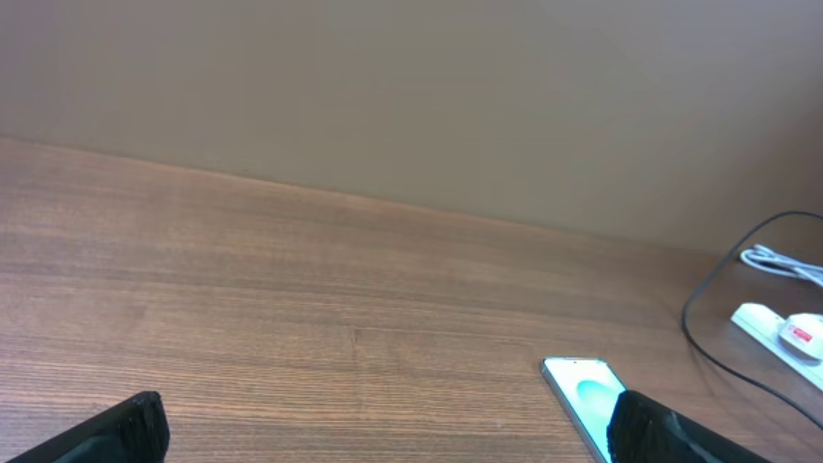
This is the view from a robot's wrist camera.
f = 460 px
[INFO] the phone offset from gripper (L/R) (centimetres; use signs: + is right): +16.5
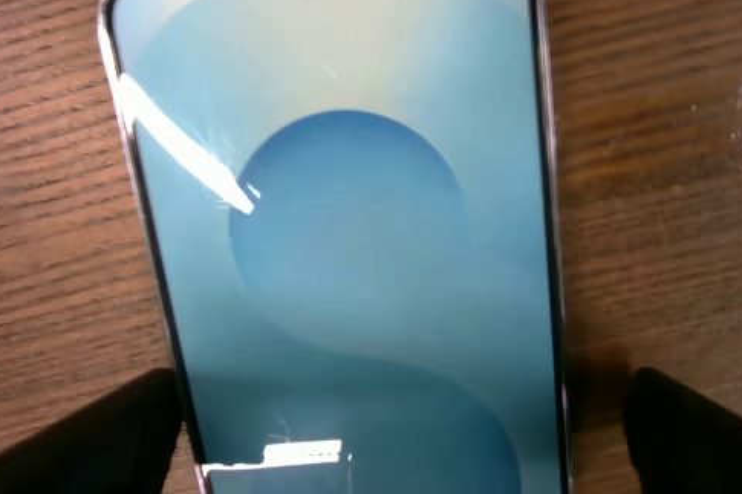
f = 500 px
[INFO] the phone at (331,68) offset from gripper (L/R) (centimetres; positive means right): -1.2
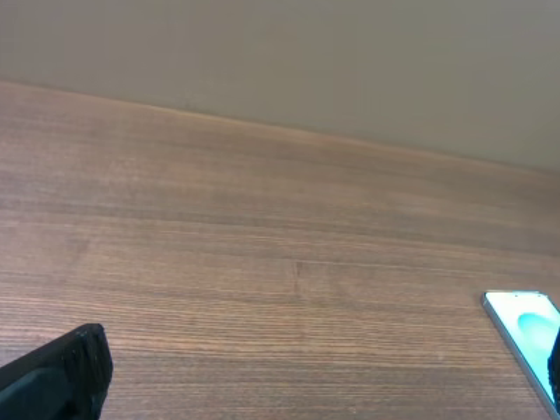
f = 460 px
[INFO] the phone offset from gripper (L/R) (centimetres; positive means right): +16.5
